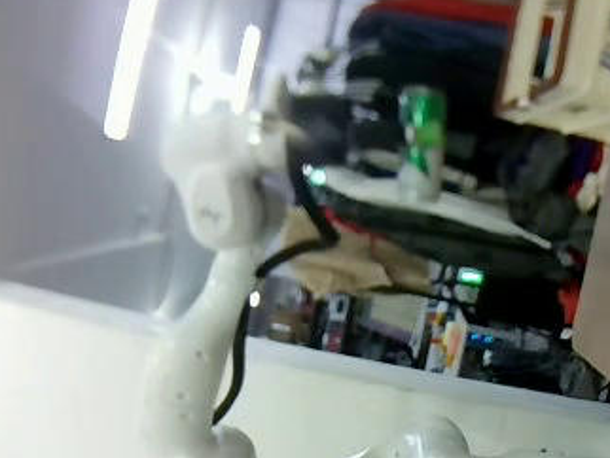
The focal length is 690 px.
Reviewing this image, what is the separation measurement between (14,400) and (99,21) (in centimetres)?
142.0

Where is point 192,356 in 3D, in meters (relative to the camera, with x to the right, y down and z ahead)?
(-0.142, 0.156, 0.841)

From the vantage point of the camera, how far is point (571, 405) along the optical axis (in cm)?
161.1

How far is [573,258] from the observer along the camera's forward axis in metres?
1.67

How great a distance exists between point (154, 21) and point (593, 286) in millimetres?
2406

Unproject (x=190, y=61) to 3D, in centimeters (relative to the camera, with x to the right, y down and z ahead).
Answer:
(-57.2, -81.2, 328.0)

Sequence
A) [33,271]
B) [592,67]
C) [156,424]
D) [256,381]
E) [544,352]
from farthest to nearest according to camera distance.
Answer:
[544,352] > [33,271] > [256,381] > [156,424] > [592,67]

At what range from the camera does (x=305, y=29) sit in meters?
3.96

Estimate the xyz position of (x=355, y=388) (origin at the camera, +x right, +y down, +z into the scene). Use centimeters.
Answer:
(11.8, 39.2, 165.9)

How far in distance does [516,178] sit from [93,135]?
162.0cm

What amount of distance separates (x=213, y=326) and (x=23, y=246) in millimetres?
1568

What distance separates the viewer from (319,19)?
394.3cm

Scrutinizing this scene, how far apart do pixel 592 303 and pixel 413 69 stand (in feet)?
3.15

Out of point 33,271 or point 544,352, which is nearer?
point 33,271

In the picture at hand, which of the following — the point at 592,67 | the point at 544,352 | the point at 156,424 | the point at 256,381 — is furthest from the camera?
the point at 544,352

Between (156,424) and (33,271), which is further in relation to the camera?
(33,271)

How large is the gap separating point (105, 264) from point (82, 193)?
0.36 metres

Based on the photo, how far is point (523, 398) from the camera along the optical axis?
1.64 meters

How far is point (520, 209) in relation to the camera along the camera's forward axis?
168.8cm

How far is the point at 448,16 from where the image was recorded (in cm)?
177.3

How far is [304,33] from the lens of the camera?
12.979ft

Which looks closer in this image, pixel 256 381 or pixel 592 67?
pixel 592 67

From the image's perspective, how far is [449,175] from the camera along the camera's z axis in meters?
1.80
